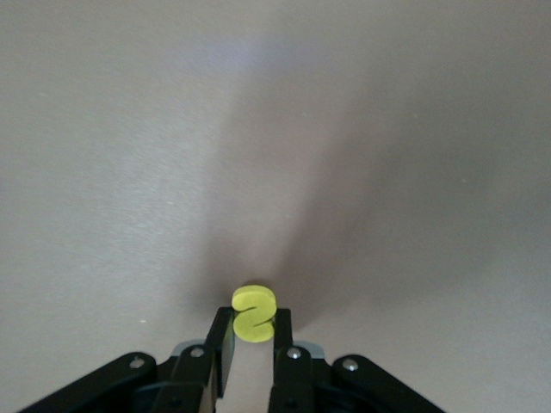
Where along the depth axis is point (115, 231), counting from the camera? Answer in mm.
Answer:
161 millimeters from the camera.
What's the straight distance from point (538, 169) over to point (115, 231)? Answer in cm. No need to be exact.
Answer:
My estimate is 20 centimeters.
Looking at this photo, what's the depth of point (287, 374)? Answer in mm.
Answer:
It's about 106 millimeters away.
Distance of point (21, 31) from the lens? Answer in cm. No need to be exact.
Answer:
I'd say 15 centimeters.
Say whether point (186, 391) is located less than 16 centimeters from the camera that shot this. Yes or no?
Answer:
Yes.
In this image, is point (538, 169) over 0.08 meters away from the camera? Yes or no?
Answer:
Yes.
